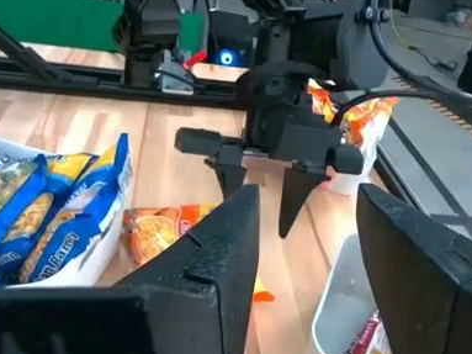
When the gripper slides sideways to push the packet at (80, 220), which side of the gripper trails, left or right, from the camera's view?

right

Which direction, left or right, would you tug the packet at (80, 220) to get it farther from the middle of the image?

left

